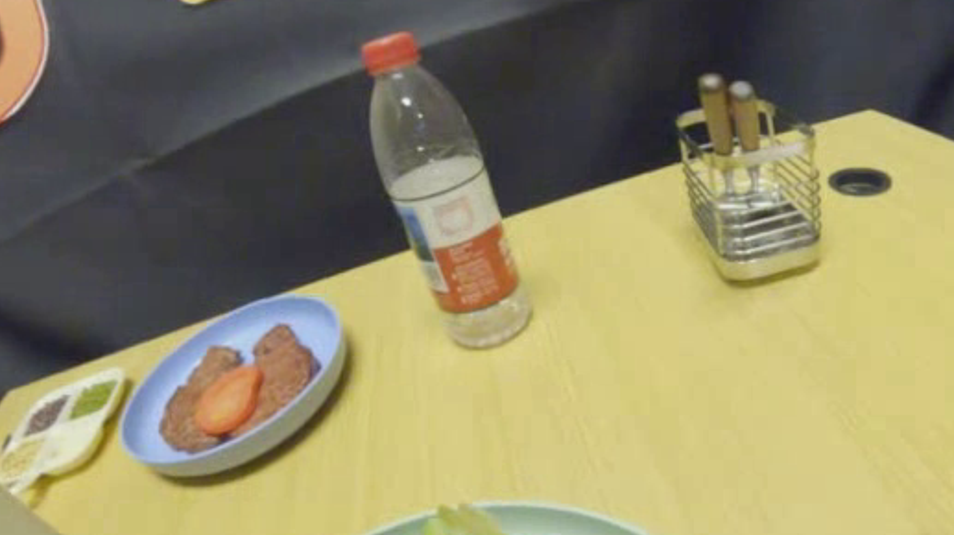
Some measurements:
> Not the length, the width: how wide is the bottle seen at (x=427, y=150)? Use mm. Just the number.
61
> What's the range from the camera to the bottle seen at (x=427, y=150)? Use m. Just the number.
0.342
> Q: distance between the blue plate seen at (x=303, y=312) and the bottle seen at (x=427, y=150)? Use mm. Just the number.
233
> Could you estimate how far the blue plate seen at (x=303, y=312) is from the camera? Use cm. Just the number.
50.1
